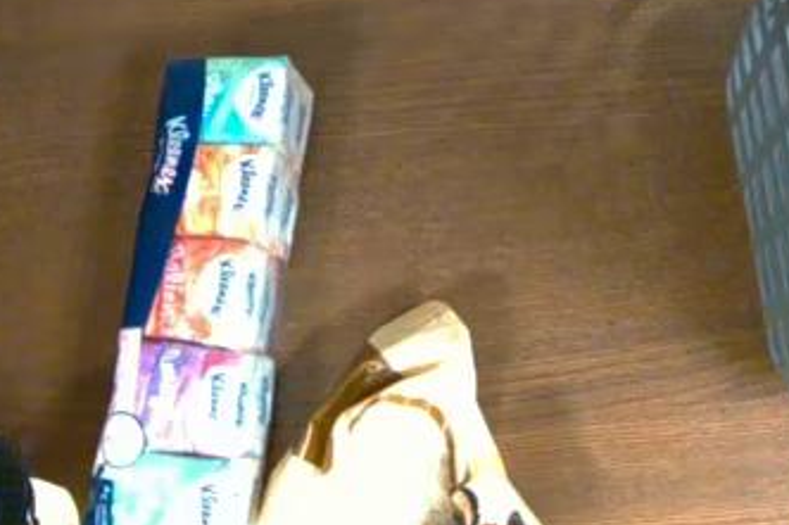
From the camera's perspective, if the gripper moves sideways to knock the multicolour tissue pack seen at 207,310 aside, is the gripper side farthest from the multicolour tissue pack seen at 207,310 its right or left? right
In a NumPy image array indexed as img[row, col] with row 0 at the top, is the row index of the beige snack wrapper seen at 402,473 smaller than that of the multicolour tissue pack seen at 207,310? no
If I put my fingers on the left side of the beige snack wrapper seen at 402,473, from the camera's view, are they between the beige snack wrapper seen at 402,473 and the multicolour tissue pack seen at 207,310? yes
